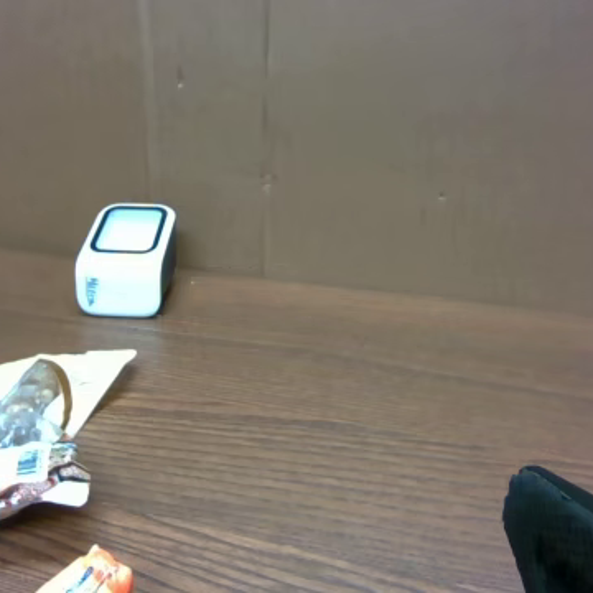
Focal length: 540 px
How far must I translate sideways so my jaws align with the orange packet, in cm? left by 7.0
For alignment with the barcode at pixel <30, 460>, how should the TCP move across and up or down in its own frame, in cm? left by 13.2, down by 14.8
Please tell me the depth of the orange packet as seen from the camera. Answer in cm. 23.5
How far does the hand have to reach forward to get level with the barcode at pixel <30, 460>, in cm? 17.1
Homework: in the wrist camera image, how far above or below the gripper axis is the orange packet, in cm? down by 13.7
